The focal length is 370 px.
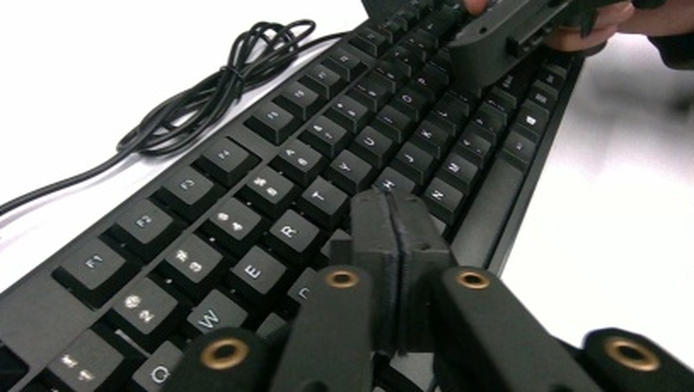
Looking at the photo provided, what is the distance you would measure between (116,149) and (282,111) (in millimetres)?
74

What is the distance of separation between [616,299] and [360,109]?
0.473 feet

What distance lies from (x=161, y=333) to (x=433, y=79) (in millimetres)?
171

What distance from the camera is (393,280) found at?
6.5 cm

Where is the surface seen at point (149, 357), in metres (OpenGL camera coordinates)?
(-0.057, -0.047, -0.107)

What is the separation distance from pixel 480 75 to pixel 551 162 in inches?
4.16

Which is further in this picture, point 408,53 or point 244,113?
point 408,53

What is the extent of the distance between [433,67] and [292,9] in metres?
0.112

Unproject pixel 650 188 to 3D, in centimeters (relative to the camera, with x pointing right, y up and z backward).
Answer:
(17.5, 0.4, -20.9)

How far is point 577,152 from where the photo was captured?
21.5 centimetres

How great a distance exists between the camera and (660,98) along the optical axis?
0.264 metres

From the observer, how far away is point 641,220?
194 millimetres

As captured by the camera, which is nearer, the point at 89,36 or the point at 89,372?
the point at 89,372

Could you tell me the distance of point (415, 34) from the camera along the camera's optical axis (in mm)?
220

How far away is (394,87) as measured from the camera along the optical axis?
0.628 ft

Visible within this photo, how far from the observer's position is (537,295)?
158mm

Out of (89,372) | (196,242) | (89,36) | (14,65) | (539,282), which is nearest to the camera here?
(89,372)

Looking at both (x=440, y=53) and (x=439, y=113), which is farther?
(x=440, y=53)

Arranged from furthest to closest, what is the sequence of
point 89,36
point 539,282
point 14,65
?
1. point 89,36
2. point 14,65
3. point 539,282

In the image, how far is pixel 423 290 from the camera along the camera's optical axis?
6.5 centimetres

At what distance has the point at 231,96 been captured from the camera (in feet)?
0.603

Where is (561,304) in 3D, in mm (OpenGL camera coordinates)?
(92, -47, -157)
